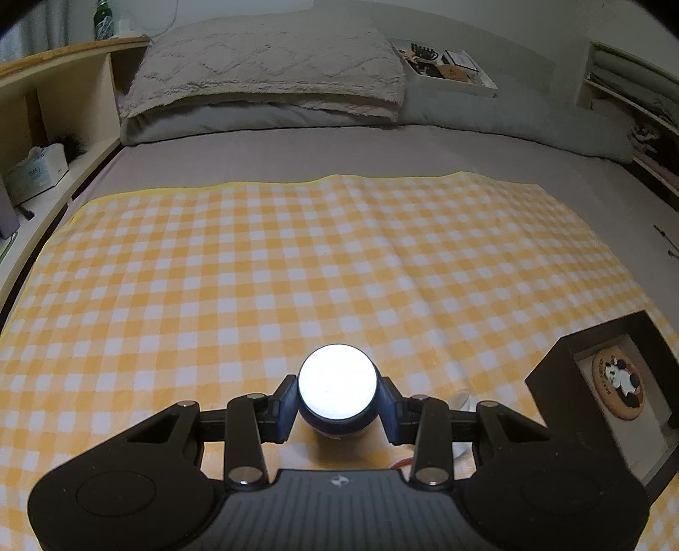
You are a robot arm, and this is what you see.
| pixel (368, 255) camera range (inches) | 14.8 |
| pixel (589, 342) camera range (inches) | 9.7 |
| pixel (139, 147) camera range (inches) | 23.4 |
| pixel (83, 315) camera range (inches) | 10.1 |
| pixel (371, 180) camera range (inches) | 20.3 |
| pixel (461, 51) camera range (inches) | 32.8 |
